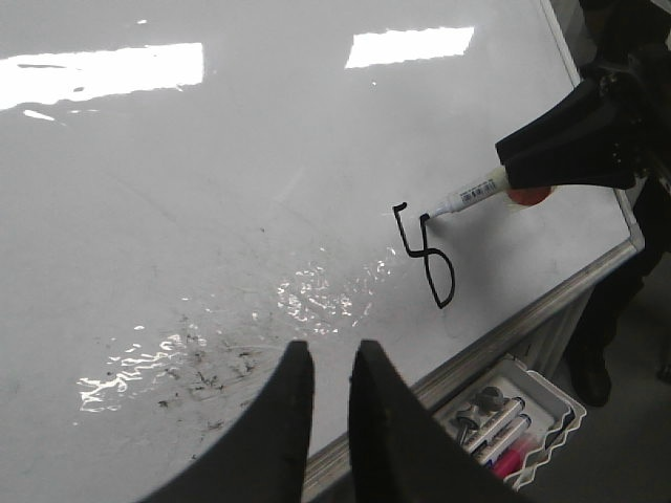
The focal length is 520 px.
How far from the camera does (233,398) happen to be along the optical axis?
0.840 ft

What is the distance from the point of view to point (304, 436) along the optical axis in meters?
0.094

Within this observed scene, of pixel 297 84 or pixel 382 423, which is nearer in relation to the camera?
pixel 382 423

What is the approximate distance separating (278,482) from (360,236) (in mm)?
274

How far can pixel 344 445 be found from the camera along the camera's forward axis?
287mm

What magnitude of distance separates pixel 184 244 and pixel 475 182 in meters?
0.202

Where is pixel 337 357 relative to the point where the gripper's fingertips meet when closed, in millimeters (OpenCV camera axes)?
(1, 41, 184)

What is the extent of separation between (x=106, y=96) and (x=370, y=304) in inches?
7.43

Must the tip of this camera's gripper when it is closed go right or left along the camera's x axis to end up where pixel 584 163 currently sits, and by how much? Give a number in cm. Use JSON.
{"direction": "right", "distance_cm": 15.4}

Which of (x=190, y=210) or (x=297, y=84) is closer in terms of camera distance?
(x=190, y=210)

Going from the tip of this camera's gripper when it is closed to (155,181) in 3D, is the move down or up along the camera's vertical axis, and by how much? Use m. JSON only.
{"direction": "up", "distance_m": 0.057}

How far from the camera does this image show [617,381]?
1.638 meters

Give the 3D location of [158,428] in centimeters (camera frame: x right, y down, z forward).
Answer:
(-7.9, 8.8, 23.1)

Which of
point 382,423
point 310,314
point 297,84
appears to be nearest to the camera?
point 382,423

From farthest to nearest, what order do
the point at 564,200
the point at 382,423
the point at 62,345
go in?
1. the point at 564,200
2. the point at 62,345
3. the point at 382,423

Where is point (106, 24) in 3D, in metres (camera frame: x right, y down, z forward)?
(-0.113, -0.102, 0.257)

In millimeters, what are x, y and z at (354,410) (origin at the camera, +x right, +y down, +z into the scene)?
(4, 37, 108)

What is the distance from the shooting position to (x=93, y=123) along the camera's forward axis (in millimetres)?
244

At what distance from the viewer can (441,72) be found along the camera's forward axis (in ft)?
1.394

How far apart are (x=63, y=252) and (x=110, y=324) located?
0.122ft

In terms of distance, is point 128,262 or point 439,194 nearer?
point 128,262

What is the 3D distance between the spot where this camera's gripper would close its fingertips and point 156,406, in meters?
0.149

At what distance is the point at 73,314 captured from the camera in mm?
221

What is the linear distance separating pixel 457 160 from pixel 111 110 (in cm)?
26.4

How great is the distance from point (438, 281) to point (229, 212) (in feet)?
0.548

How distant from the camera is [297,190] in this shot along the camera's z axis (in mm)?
312

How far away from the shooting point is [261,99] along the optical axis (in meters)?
0.309
